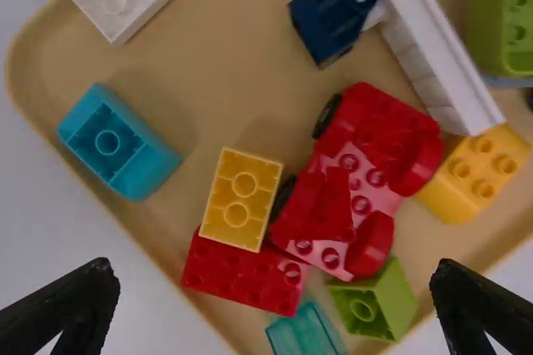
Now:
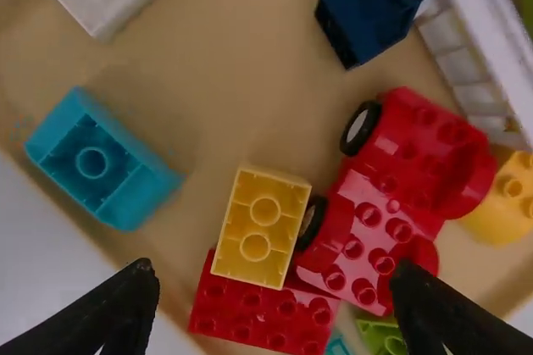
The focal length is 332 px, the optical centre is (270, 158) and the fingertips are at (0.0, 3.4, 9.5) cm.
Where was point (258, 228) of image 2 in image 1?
[239, 199]
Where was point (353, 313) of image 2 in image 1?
[324, 280]
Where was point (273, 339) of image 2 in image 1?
[250, 295]
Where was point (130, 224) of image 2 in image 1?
[136, 194]
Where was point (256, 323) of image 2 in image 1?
[236, 280]
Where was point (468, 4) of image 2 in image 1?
[408, 12]
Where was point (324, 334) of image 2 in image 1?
[295, 293]
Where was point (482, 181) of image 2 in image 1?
[430, 160]
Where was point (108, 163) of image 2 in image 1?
[119, 143]
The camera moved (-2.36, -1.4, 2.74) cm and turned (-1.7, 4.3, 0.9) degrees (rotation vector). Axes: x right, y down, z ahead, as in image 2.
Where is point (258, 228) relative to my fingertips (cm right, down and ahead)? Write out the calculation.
In image 1: (239, 199)
Lens distortion: small
Without the rotation = (239, 199) rotated by (1.7, -4.3, -0.9) degrees = (214, 190)
Disparity in x = 214 − 258 = -44 px
Pixels from centre = 214 − 270 = -56 px
Depth = (focal length × move right − pixels from centre × move ahead) ÷ disparity = (332 × (-2.36) − (-56) × 2.74) ÷ (-44) = (-783.52 − (-153.44)) ÷ (-44) = -630.08 ÷ (-44) = 14.3 cm
Right of the camera = (x − centre x) × depth ÷ focal length = (258 − 270) × 14.3 ÷ 332 = -0.5 cm
Down from the camera = (y − centre y) × depth ÷ focal length = (228 − 158) × 14.3 ÷ 332 = 3.0 cm
From the fingertips = (right, down, depth) − fingertips = (-0.5, 3.0, 14.3) − (0.0, 3.4, 9.5) = (-0.5, -0.4, 4.8) cm
Between the fingers? no
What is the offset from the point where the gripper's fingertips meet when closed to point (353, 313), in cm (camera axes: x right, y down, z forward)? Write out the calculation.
In image 1: (324, 280)
Lens distortion: small
Without the rotation = (324, 280) rotated by (1.7, -4.3, -0.9) degrees = (300, 267)
Disparity in x = 300 − 353 = -53 px
Pixels from centre = 300 − 270 = 30 px
Depth = (focal length × move right − pixels from centre × move ahead) ÷ disparity = (332 × (-2.36) − 30 × 2.74) ÷ (-53) = (-783.52 − 82.2) ÷ (-53) = -865.72 ÷ (-53) = 16.3 cm
Right of the camera = (x − centre x) × depth ÷ focal length = (353 − 270) × 16.3 ÷ 332 = 4.1 cm
Down from the camera = (y − centre y) × depth ÷ focal length = (313 − 158) × 16.3 ÷ 332 = 7.6 cm
From the fingertips = (right, down, depth) − fingertips = (4.1, 7.6, 16.3) − (0.0, 3.4, 9.5) = (4.1, 4.2, 6.8) cm
Between the fingers? no
